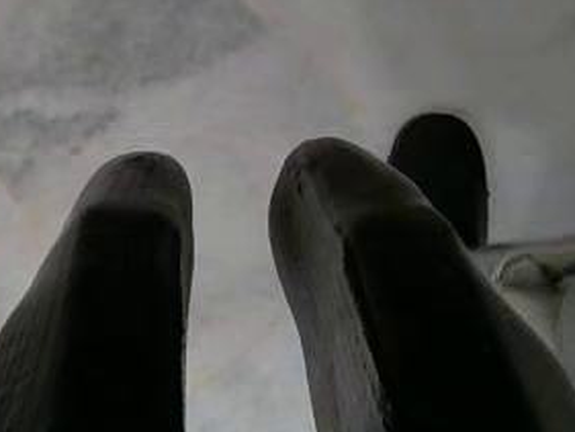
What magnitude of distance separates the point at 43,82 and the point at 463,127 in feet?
1.101

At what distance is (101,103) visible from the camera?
0.671m

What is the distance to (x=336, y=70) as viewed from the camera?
2.150ft

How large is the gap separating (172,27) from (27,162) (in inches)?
6.54

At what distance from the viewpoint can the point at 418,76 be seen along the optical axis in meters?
0.653

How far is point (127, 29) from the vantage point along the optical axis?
26.05 inches

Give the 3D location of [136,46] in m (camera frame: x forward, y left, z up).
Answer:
(0.663, 0.122, 0.137)

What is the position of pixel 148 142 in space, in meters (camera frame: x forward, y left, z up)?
(0.670, 0.113, 0.059)

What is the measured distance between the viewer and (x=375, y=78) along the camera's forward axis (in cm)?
65.4

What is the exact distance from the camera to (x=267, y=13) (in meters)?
0.653

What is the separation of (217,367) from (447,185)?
23.0 cm

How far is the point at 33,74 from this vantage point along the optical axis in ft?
2.203

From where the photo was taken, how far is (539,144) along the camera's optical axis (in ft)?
2.144

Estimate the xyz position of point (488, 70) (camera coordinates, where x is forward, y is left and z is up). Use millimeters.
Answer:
(649, -150, 111)

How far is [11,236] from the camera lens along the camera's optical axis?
690 millimetres

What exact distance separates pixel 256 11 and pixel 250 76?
52 mm
